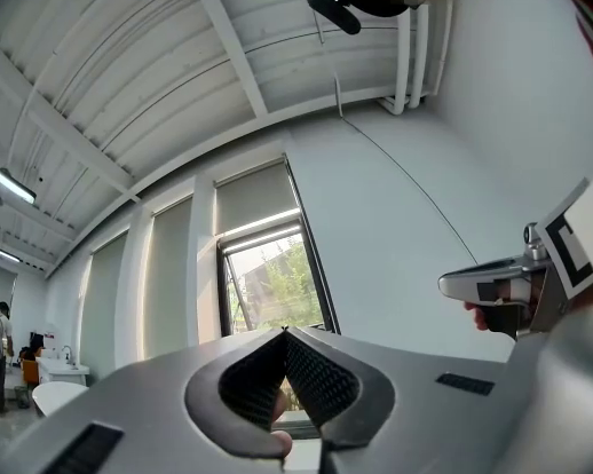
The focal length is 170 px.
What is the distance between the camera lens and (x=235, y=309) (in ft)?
4.111

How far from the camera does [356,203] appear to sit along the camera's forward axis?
97.6 cm

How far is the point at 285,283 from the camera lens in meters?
1.346

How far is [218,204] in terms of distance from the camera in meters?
1.480

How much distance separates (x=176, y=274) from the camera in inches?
49.54

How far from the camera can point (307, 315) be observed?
1271 millimetres

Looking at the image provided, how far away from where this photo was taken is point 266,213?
131.1 centimetres

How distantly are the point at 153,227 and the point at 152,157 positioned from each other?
761 mm

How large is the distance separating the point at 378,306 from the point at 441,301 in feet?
1.059

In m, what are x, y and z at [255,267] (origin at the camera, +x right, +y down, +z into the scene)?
(-0.340, 0.255, 1.405)

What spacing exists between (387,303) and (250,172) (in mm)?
1493

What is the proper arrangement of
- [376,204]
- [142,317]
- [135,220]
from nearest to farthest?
[376,204]
[142,317]
[135,220]

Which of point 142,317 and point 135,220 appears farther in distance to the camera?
point 135,220

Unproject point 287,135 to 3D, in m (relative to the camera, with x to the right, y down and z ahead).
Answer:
(-0.067, -0.871, 1.362)

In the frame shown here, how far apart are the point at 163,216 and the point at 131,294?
886 millimetres

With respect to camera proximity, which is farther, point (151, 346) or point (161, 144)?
point (161, 144)

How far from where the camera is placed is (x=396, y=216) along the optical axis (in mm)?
890

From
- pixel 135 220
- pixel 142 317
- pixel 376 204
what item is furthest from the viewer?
pixel 135 220

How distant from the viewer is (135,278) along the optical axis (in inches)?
48.62

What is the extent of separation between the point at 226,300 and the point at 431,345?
1.239m

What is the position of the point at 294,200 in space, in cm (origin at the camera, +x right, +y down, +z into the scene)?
(-1.3, -27.6, 130.3)

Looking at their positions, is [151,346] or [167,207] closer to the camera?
[151,346]

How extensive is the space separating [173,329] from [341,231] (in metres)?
1.431
